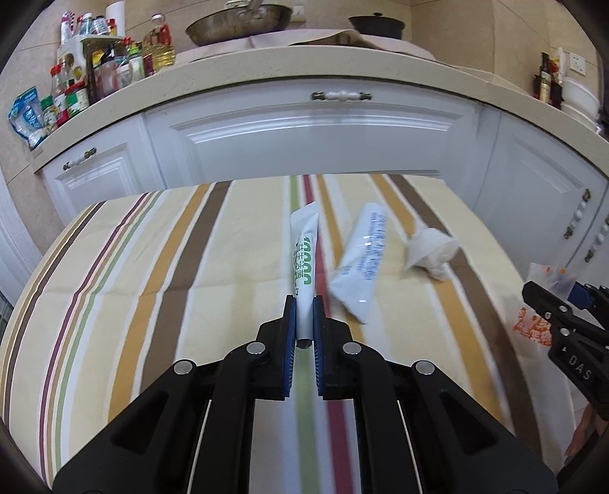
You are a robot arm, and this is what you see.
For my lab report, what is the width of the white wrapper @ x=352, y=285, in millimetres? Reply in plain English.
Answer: For the white wrapper @ x=352, y=285, the width is 33 mm.
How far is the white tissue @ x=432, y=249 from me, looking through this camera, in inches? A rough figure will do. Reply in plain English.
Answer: In camera coordinates, the white tissue @ x=432, y=249 has a depth of 7 in.
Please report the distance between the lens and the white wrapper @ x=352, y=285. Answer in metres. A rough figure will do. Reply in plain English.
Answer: The range from the camera to the white wrapper @ x=352, y=285 is 0.17 m.
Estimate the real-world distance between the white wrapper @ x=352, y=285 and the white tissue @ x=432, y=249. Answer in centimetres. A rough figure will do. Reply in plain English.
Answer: The white tissue @ x=432, y=249 lies at a distance from the white wrapper @ x=352, y=285 of about 8 cm.
